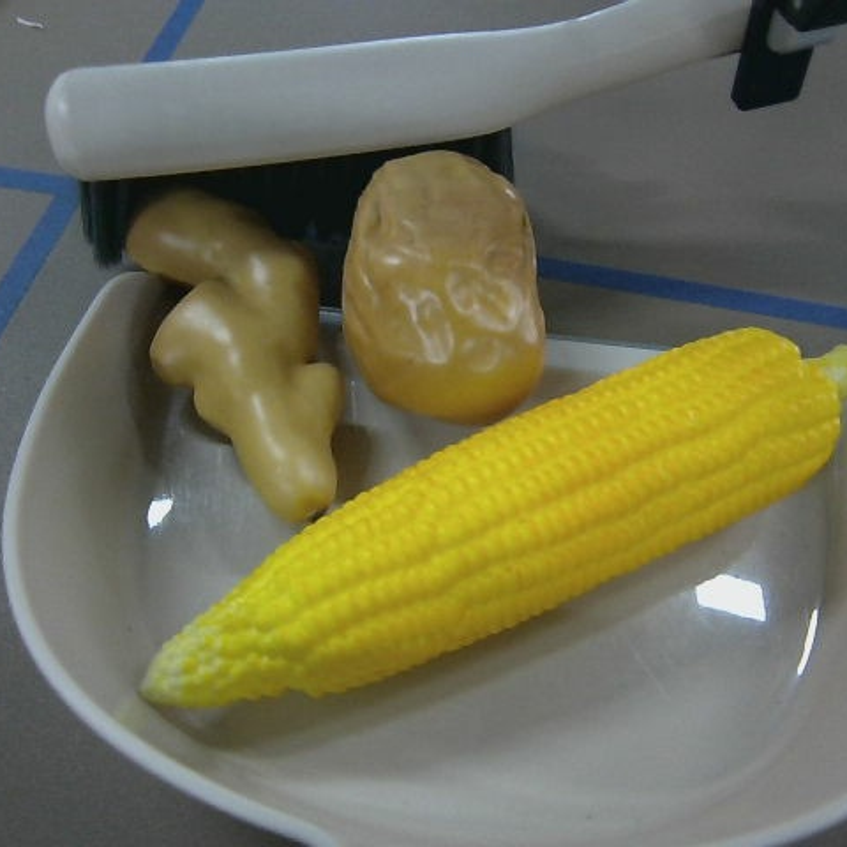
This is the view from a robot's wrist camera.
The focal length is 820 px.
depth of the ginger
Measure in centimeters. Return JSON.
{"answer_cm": 21.8}

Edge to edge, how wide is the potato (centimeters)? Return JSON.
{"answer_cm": 5.0}

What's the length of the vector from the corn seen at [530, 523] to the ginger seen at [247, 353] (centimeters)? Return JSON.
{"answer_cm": 8.9}

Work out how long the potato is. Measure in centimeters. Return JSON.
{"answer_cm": 7.1}

